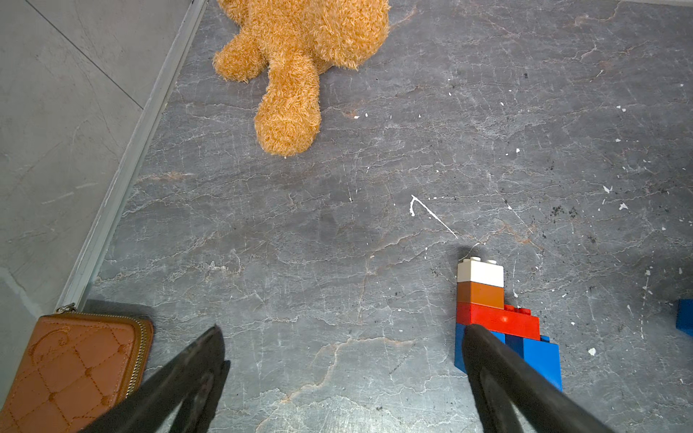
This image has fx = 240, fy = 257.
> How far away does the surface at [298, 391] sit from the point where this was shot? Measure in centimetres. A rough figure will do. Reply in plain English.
In this image, the depth of the surface at [298, 391] is roughly 24cm.
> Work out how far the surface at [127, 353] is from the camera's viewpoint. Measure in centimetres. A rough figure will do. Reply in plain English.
In camera coordinates, the surface at [127, 353] has a depth of 22cm.
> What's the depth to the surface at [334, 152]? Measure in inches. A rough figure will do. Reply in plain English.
The surface at [334, 152] appears at a camera distance of 12in.
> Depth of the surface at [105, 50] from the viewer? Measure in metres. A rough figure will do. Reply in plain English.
In this image, the depth of the surface at [105, 50] is roughly 0.33m.
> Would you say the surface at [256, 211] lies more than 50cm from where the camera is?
nope
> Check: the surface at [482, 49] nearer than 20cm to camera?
nope
